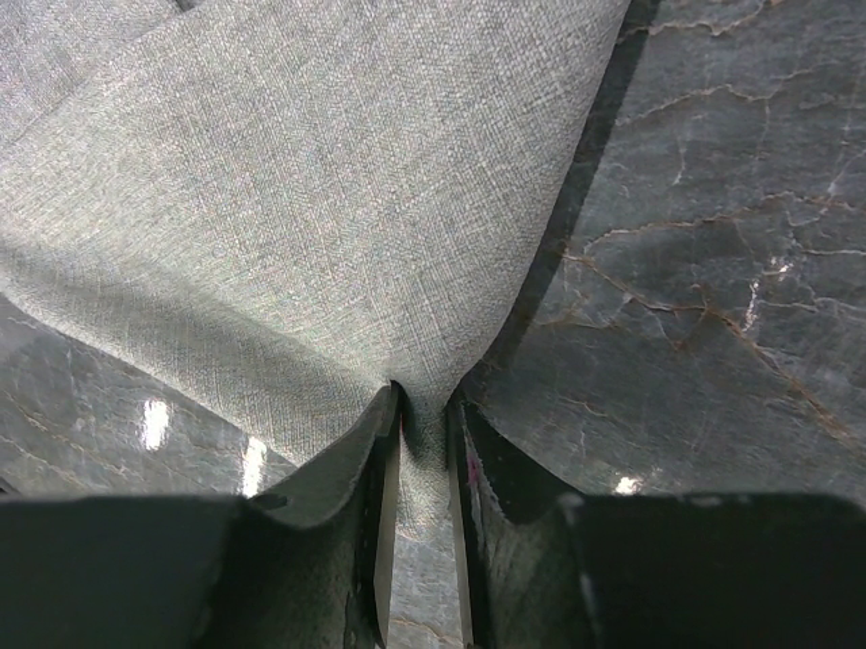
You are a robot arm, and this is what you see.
what sideways move puts the gripper in line with the beige-grey cloth at (280,203), in millimeters?
left by 41

What is the depth value of the beige-grey cloth at (280,203), in millimeters? Just the number.
154

